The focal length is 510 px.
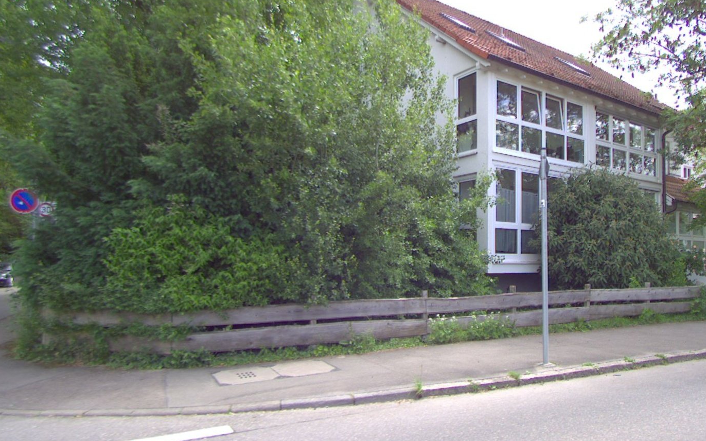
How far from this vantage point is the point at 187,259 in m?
7.53

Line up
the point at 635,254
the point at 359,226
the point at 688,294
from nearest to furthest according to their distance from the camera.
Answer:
the point at 359,226 < the point at 635,254 < the point at 688,294

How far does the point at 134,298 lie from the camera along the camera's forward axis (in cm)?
742

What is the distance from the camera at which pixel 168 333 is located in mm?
7213

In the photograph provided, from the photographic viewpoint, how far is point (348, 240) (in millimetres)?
8492

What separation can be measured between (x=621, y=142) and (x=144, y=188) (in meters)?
15.0

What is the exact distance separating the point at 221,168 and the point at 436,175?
5397 millimetres

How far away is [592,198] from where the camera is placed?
12.9 metres

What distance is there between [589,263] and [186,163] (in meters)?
9.49

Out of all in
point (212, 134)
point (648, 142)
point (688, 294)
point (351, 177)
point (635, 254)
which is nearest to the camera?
point (212, 134)

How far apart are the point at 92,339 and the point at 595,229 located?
1077 centimetres

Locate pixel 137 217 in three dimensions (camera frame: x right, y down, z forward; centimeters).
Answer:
(-303, -2, 755)

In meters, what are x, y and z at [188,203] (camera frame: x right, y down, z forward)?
(-2.32, -0.22, 7.53)

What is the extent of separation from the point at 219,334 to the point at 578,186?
9.66m

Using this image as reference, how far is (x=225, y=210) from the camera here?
7.96 meters

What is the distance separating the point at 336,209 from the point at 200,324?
2692mm

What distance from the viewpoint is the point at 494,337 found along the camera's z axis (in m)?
8.53

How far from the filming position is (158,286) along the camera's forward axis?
24.1 ft

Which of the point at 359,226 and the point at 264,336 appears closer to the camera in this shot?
the point at 264,336

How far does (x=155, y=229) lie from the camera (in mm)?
7504

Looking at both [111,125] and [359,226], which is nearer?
[111,125]

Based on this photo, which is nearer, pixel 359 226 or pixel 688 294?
pixel 359 226

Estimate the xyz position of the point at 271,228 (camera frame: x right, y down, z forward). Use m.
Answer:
(-1.27, 0.13, 8.24)
